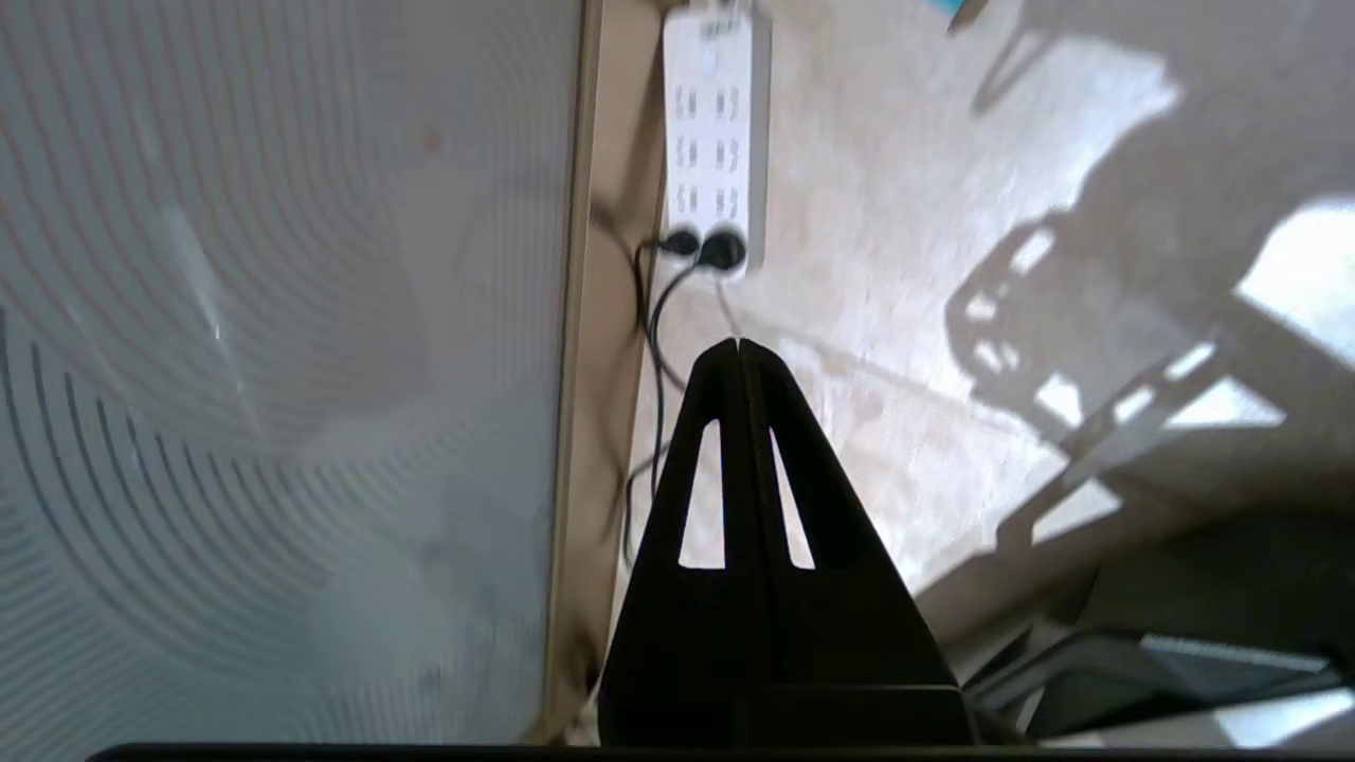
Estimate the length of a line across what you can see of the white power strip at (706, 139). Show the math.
Real size ≈ 9.9 cm
Edges: (666, 139), (768, 139)
Apparent size = 768 - 666 = 102 px
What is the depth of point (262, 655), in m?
0.548
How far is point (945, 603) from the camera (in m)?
0.700
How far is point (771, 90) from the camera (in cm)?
60.8
